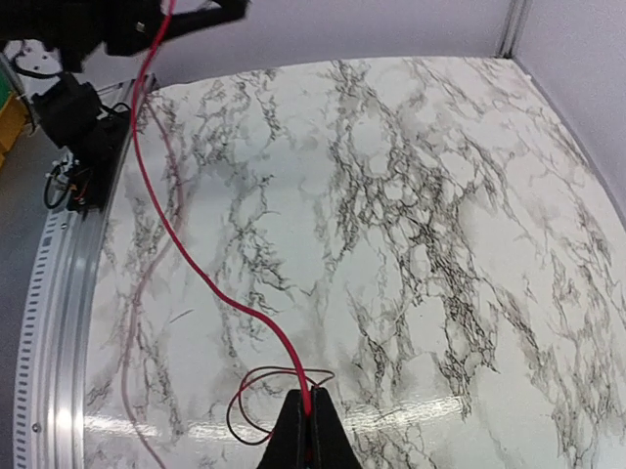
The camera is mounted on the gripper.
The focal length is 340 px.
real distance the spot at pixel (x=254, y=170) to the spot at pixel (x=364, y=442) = 0.33 metres
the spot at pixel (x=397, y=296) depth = 0.32 metres
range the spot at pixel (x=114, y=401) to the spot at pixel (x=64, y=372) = 0.08 metres
